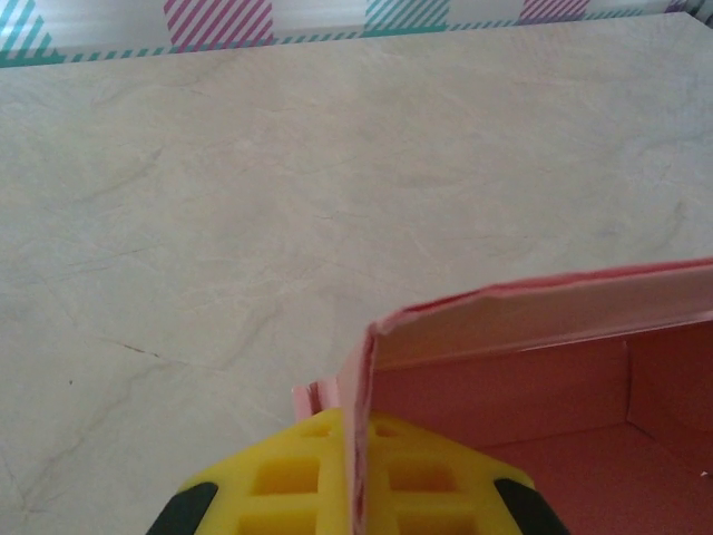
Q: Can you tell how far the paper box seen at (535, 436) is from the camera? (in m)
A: 0.191 m
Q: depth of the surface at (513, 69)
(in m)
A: 0.382 m
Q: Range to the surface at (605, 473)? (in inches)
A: 7.2 in
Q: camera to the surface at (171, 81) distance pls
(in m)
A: 0.326 m
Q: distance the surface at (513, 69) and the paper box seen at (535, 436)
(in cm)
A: 32.0 cm
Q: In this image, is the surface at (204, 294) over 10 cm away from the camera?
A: Yes
